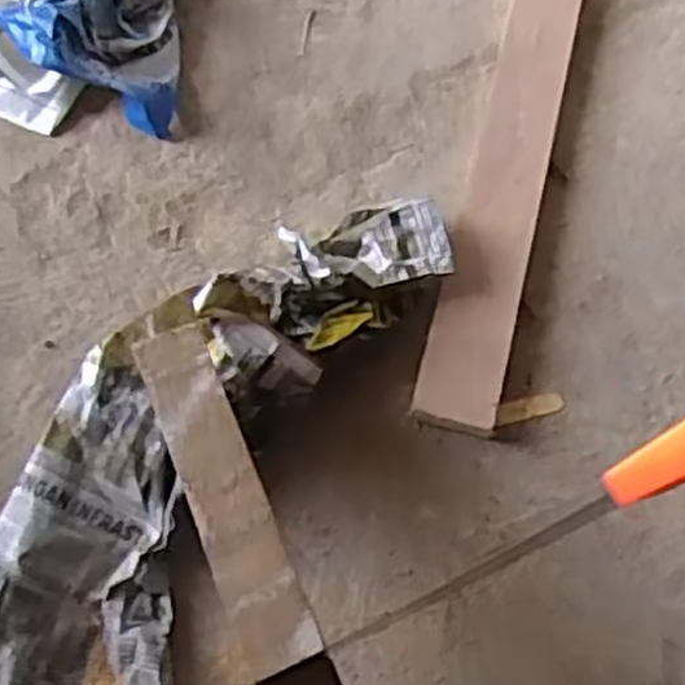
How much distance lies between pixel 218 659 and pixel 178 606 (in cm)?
4.0

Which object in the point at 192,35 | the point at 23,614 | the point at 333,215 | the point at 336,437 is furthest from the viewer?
the point at 192,35

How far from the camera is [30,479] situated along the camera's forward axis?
58.1cm

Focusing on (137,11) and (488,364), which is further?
(137,11)

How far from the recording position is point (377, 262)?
646 mm

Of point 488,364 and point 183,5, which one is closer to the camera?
point 488,364

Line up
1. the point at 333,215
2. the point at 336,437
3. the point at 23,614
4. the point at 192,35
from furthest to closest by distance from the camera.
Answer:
the point at 192,35 → the point at 333,215 → the point at 336,437 → the point at 23,614

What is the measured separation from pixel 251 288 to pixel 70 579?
215 mm

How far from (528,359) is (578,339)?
41 mm

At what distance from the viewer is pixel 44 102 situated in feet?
2.41

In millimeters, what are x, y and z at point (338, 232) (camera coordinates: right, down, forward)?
(-3, -80, 661)

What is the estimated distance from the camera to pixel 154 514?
585 mm

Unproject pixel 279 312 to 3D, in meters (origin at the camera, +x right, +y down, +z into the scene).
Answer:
(-0.042, -0.020, 0.600)

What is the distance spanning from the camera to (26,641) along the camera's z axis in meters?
0.56

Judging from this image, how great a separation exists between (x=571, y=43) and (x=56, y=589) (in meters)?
0.58

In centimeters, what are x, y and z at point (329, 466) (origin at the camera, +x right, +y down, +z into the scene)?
(-0.9, 8.3, 62.3)

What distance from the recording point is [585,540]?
616 millimetres

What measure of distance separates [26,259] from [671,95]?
533 millimetres

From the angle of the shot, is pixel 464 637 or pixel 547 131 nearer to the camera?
pixel 464 637

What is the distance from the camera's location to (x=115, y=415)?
1.934 ft

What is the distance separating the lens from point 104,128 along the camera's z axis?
0.73 m

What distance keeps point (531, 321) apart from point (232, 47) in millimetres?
347

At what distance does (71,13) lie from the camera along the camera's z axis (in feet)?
2.26
